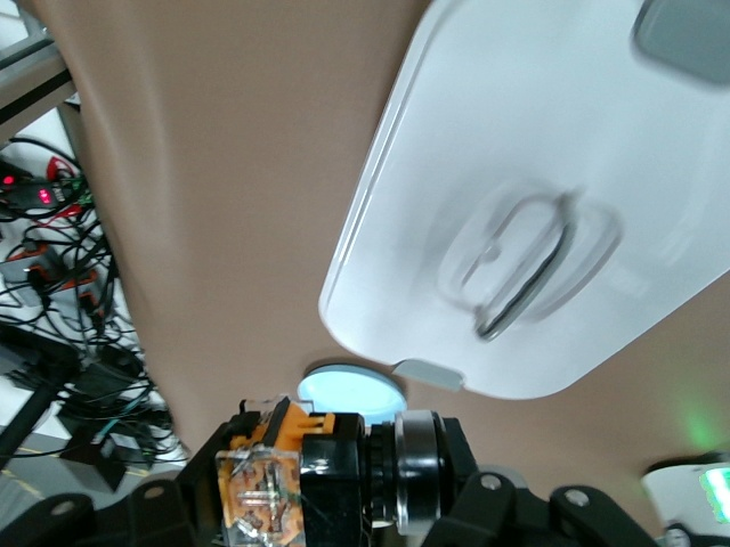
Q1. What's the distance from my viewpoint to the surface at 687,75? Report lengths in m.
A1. 0.199m

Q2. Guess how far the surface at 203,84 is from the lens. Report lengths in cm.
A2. 40.5cm

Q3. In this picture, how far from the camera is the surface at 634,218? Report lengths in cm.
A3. 26.3cm

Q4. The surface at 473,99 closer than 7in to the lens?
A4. nope

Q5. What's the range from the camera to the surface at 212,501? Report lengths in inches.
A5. 4.9in

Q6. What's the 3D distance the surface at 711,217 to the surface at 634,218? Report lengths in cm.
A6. 4.2cm

